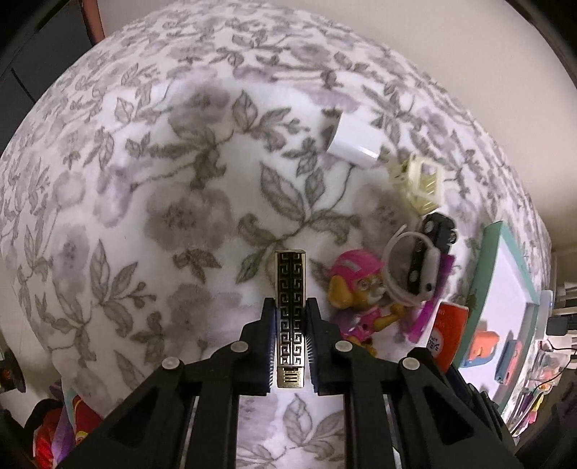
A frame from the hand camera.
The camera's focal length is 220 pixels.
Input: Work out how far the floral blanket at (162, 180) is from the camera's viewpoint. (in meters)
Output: Its depth is about 0.157 m.
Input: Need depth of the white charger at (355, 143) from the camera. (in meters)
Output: 0.163 m, roughly.
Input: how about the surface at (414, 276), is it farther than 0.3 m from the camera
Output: no
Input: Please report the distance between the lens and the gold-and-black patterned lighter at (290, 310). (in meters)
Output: It's about 0.111 m away.
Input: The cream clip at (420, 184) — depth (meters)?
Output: The camera is 0.171 m from the cream clip at (420, 184).
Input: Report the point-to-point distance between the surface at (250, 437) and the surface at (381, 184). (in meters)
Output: Around 0.251 m.
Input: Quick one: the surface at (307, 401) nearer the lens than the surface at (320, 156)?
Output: yes
